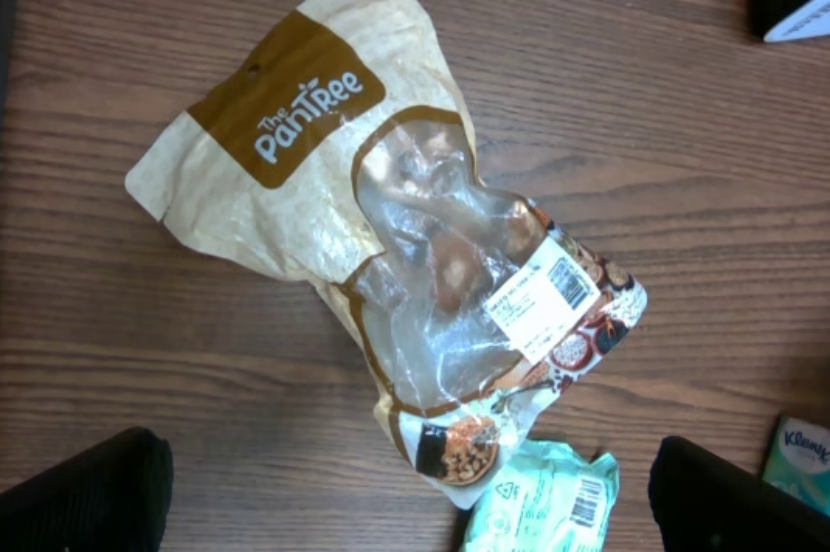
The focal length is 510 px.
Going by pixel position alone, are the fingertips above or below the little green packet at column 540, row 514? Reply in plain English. In the picture, the fingertips are above the little green packet at column 540, row 514.
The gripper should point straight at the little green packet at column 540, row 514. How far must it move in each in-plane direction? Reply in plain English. 6.9 cm to the right and 14.9 cm down should do it.
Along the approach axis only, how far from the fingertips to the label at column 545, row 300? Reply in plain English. 13.4 cm or so.
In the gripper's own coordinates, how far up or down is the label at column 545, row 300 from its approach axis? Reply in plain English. The TCP, moving up or down in gripper coordinates to center on the label at column 545, row 300, needs to go 3.8 cm down.
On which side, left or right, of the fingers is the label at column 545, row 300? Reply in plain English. Looks like right.
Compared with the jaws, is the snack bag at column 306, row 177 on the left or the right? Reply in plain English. Should be left.
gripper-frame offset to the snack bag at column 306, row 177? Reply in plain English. Measured from the fingertips in the gripper frame, the snack bag at column 306, row 177 lies 3.9 cm to the left, 2.1 cm up and 12.6 cm forward.
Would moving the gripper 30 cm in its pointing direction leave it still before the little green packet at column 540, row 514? Nope
